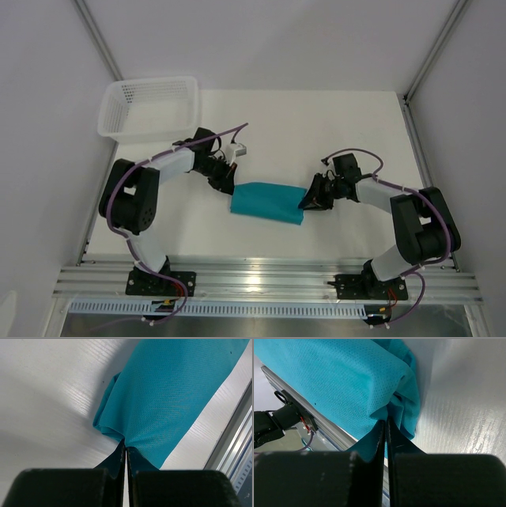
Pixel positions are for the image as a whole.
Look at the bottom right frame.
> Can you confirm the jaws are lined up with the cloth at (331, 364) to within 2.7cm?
no
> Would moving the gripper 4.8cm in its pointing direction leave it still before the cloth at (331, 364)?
no
